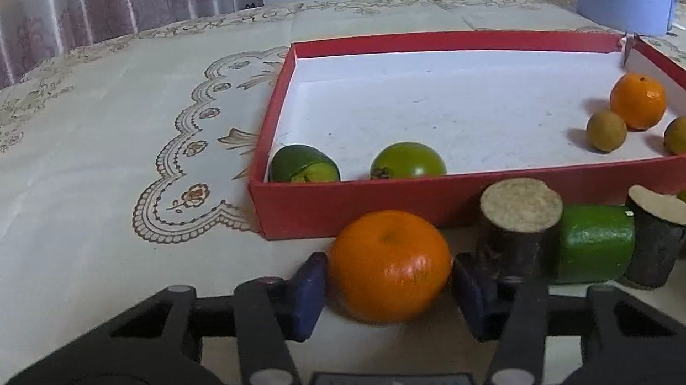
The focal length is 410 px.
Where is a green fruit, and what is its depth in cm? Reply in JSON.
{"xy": [407, 161], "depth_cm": 18.3}
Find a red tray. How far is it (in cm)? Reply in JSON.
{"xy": [441, 202], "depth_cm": 17.5}
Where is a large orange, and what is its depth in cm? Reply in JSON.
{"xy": [391, 266], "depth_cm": 13.1}
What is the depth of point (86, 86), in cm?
36.9
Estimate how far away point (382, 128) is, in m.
0.263
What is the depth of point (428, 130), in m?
0.261
